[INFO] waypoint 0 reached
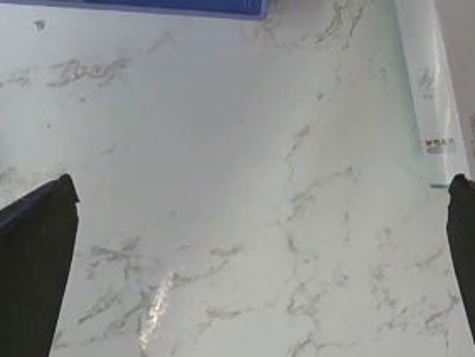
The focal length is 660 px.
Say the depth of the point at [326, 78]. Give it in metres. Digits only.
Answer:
0.333
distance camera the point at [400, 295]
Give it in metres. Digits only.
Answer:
0.360
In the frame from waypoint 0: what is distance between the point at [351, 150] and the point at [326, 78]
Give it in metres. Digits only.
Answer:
0.040
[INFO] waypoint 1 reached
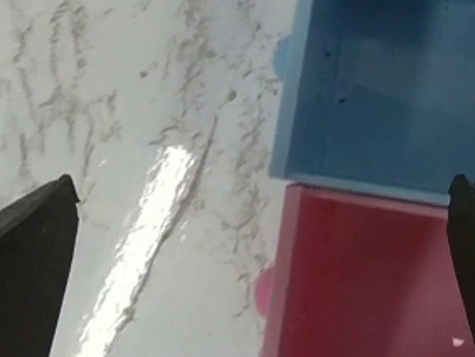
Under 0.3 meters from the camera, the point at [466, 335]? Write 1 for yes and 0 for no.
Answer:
1
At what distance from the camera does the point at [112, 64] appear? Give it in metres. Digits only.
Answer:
0.261
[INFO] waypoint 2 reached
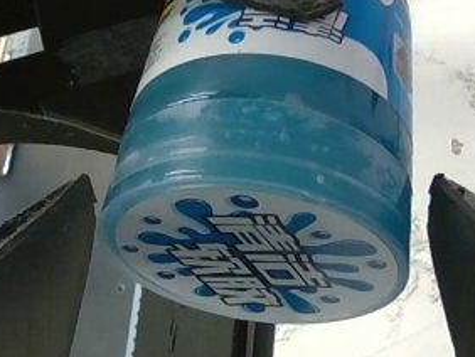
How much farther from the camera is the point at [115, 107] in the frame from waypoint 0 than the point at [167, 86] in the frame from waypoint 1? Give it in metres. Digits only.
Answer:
0.073
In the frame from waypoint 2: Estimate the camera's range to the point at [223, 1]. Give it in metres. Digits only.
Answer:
0.137
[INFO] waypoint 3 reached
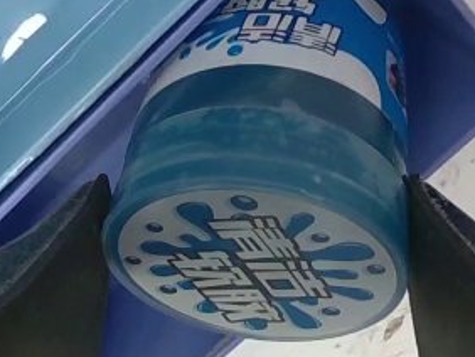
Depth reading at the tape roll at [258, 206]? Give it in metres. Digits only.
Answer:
0.119
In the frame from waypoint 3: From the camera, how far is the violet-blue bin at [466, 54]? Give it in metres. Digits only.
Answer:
0.167
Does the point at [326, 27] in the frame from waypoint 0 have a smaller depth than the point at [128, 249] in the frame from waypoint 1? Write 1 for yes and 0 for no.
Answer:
0
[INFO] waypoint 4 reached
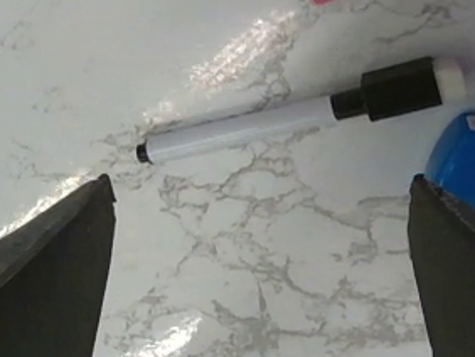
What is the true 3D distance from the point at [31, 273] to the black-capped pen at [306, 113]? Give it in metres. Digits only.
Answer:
0.130
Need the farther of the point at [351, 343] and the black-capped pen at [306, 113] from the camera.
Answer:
point at [351, 343]
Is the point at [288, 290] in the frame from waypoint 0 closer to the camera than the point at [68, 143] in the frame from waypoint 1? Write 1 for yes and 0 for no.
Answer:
0
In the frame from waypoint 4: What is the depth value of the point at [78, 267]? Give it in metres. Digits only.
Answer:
0.123
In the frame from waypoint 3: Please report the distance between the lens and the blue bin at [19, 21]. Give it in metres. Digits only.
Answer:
0.203
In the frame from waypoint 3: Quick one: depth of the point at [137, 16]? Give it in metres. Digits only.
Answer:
0.169
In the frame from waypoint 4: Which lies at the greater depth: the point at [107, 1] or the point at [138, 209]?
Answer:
point at [138, 209]
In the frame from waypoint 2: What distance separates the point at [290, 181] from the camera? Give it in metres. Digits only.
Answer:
0.114
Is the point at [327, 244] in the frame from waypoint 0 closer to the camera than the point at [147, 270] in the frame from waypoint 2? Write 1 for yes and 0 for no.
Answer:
0
